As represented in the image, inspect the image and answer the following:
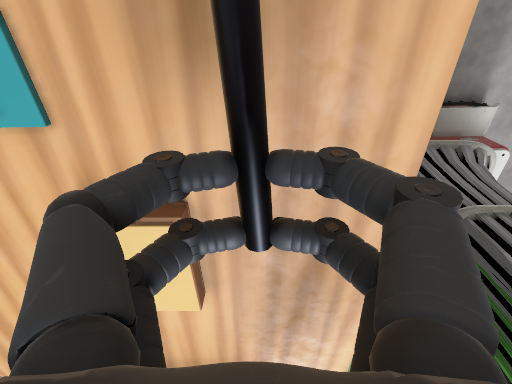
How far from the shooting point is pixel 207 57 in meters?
0.239

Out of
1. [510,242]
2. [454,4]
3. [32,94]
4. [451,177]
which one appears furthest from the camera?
[451,177]

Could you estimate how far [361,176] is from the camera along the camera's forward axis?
0.289 feet

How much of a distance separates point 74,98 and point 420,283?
0.323 metres

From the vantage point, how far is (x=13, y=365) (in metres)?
0.043

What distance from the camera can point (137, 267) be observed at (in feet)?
0.332

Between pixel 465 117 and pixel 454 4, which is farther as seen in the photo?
pixel 465 117

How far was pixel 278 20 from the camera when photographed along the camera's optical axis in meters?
0.223

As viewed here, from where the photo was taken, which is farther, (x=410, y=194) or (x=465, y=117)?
(x=465, y=117)

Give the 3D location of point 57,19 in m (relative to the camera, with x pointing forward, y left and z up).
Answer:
(0.226, 0.174, 0.151)

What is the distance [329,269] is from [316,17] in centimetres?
31.9

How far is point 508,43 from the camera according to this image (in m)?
0.859

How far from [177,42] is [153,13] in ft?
0.091

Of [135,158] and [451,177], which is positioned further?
[451,177]

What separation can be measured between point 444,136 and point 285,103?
2.959ft

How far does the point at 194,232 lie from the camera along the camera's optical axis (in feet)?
0.391

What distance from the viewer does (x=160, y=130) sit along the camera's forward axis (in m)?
0.277

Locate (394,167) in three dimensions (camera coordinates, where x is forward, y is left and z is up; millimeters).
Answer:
(295, -159, 28)

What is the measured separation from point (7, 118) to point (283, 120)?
28.3cm

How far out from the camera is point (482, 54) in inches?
34.54

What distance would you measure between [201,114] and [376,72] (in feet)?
0.573

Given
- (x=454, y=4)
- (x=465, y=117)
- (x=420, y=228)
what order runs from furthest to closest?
(x=465, y=117) > (x=454, y=4) > (x=420, y=228)

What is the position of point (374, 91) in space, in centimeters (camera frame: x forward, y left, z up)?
(25.2, -11.6, 9.8)
